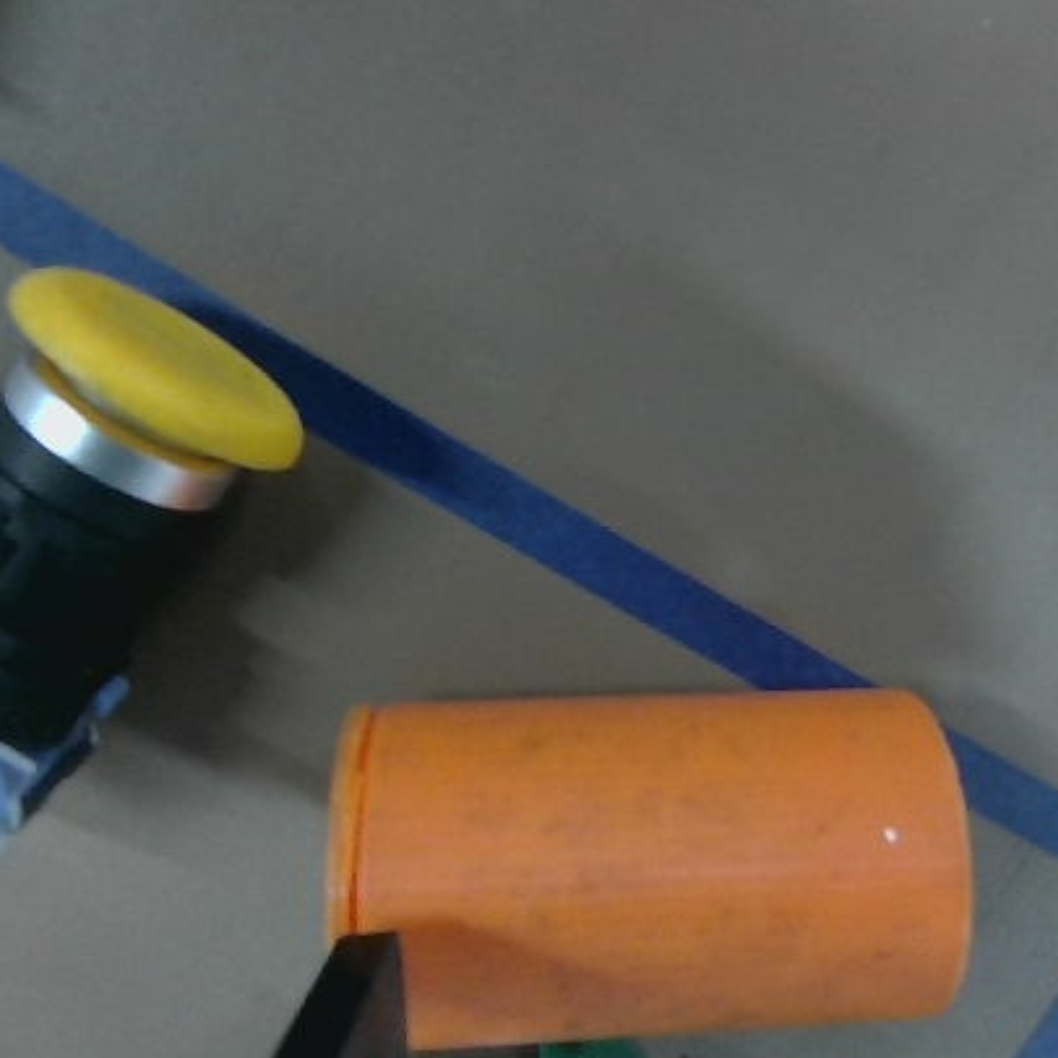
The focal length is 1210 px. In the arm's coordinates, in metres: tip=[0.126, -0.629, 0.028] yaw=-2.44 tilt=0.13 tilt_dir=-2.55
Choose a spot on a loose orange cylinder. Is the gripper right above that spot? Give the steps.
Loose orange cylinder: at (647, 856)
Where the gripper would land: (762, 956)
Gap right in the picture ≈ -0.016 m
Gap up in the picture ≈ 0.017 m
Picture right, in the arm's axes = (cos(yaw), sin(yaw)) = (cos(-2.44), sin(-2.44)) = (-0.764, -0.645)
Picture up, in the arm's axes = (-sin(yaw), cos(yaw)) = (0.645, -0.764)
Move = gap right * picture right + gap up * picture up = -0.016 * (-0.764, -0.645) + 0.017 * (0.645, -0.764) = (0.023, -0.003) m
Target = tip + move = (0.126, -0.629) + (0.023, -0.003) = (0.149, -0.632) m
Distance to move = sqrt(0.023^2 + (-0.003)^2) = 0.023 m
Lined up (within 0.02 m)? 0.023 >= 0.02, so no
